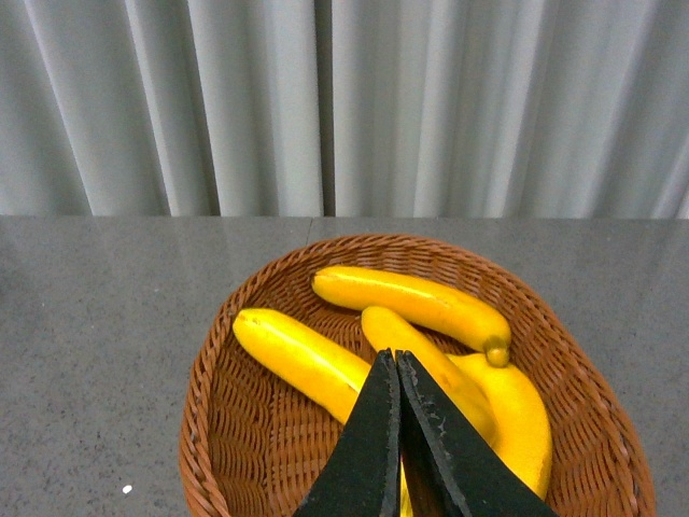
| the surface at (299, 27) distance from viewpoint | 20.1 in |
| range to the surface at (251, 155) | 24.2 in |
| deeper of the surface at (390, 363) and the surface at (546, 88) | the surface at (546, 88) |
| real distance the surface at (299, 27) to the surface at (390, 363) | 20.6 in |
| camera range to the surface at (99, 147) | 23.5 in |
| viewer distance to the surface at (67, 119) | 22.3 in |
